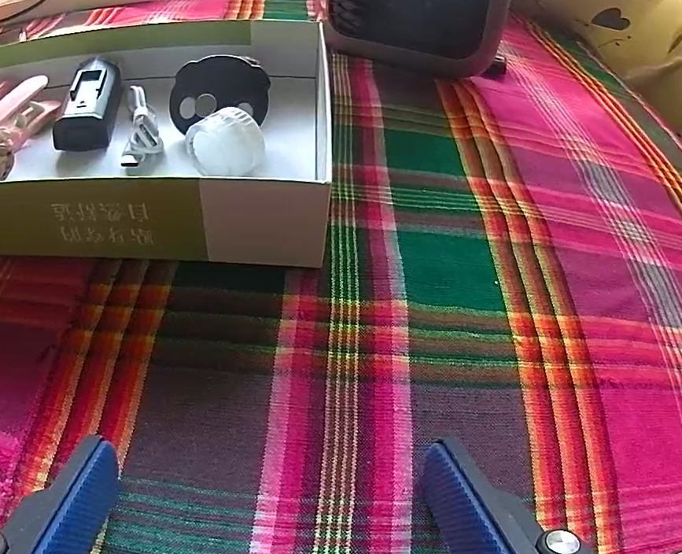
### How much is the distance from pixel x=329, y=196 to pixel x=385, y=468?
A. 4 inches B. 6 inches C. 2 inches D. 3 inches
D

### Estimate how far from the lens pixel x=190, y=367 is.
A. 3 inches B. 5 inches C. 13 inches D. 8 inches
B

### Which one is closer up, pixel x=172, y=369 or pixel x=522, y=547?
A. pixel x=522, y=547 B. pixel x=172, y=369
A

### Is pixel x=329, y=196 nearer than 4 inches to the camera or not?
A. Yes B. No
B

### I want to know how far pixel x=660, y=318 is from the camera.
A. 14 inches B. 3 inches C. 7 inches
C

### Guess how far pixel x=252, y=505 is from the lens. No need to be exact.
4 inches

### I want to know how far pixel x=385, y=468 is from the camera.
A. 10 inches B. 5 inches C. 15 inches D. 7 inches
B

